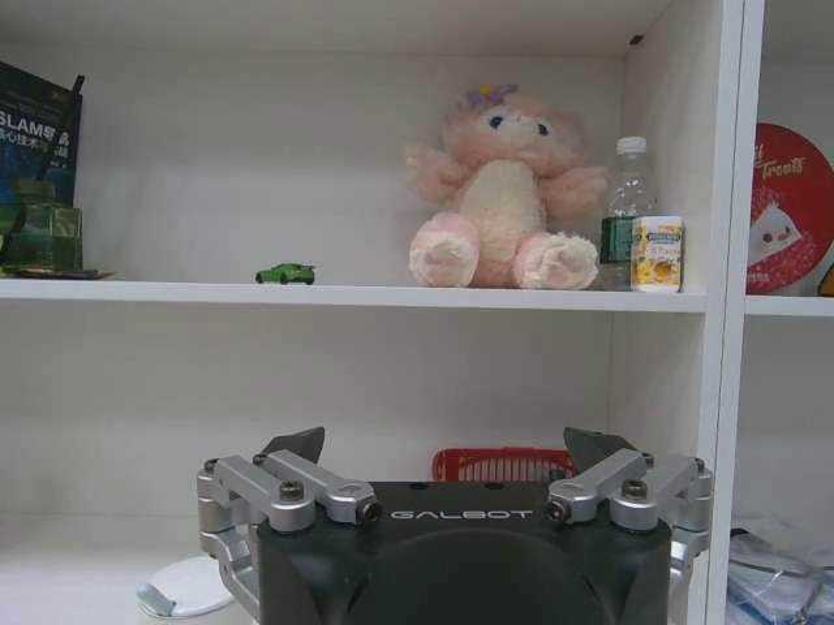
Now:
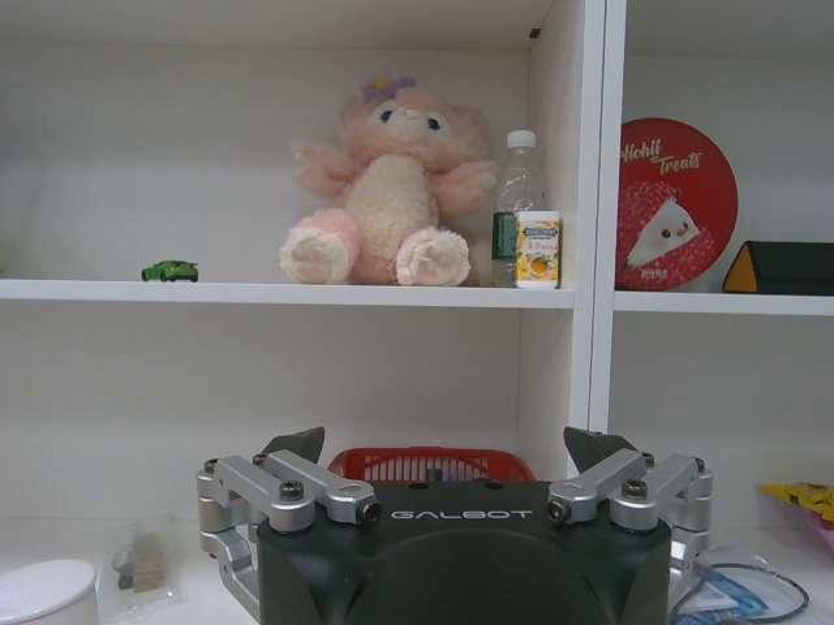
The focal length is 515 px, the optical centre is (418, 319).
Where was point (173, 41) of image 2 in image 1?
[276, 48]
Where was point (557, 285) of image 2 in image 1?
[679, 289]
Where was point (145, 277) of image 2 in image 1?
[260, 280]
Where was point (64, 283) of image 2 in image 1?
[207, 285]
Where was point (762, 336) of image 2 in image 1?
out of view
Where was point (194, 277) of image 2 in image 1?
[311, 280]
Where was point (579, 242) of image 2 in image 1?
[711, 247]
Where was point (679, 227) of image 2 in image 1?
[781, 231]
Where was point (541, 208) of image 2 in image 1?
[659, 213]
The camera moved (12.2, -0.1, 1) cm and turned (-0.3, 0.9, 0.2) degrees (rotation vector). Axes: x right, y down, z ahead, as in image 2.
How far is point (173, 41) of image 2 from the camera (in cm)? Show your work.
Same point in image 1: (276, 48)
Lens distortion: small
Corrected for the turn = (276, 48) rotated by (0.3, -0.9, -0.2) degrees = (266, 44)
Disparity in x = 266 - 173 = 93 px
Pixels from centre = 266 - 418 = -152 px
Depth = (focal length * move right - pixels from centre * move ahead) / disparity = (515 * 12.2 - (-152) * 1) / 93 = (6283 - (-152)) / 93 = 6435 / 93 = 69.2 cm
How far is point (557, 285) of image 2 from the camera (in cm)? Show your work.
Same point in image 1: (679, 289)
Lens distortion: small
Corrected for the turn = (679, 289) rotated by (0.3, -0.9, -0.2) degrees = (669, 286)
Disparity in x = 669 - 557 = 112 px
Pixels from centre = 669 - 418 = 251 px
Depth = (focal length * move right - pixels from centre * move ahead) / disparity = (515 * 12.2 - 251 * 1) / 112 = (6283 - 251) / 112 = 6032 / 112 = 53.9 cm
